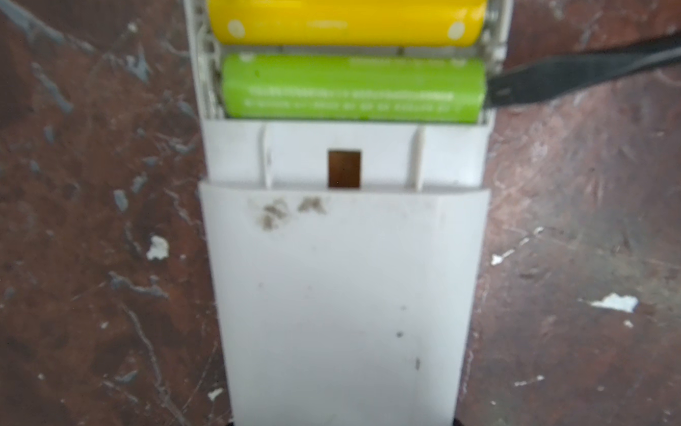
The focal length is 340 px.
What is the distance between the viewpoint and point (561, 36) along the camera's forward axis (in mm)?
68

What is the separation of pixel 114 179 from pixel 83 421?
0.239 ft

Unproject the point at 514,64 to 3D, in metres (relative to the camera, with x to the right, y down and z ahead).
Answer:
(0.034, -0.027, 0.069)

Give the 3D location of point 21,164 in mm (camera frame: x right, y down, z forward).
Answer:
(-70, -10, 79)

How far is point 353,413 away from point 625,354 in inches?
2.94

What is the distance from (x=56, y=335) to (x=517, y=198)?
0.396ft

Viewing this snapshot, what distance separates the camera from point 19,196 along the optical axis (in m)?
0.081

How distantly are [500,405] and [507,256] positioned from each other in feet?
0.143

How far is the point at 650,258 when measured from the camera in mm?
79

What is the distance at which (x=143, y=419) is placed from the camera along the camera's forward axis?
9.8 cm

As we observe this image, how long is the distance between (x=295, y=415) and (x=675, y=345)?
99 millimetres

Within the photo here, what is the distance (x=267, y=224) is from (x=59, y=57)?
2.11 inches

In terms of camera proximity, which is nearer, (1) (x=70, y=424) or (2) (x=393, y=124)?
(2) (x=393, y=124)

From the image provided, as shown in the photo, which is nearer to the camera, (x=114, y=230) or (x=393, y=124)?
(x=393, y=124)

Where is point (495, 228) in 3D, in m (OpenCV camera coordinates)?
(0.036, 0.004, 0.079)

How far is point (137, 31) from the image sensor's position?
71 millimetres

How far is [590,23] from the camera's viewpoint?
6.7 centimetres

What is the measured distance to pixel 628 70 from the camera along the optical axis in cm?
6.5

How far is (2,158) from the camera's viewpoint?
0.257 feet

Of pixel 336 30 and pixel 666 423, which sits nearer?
pixel 336 30

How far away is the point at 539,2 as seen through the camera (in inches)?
2.62
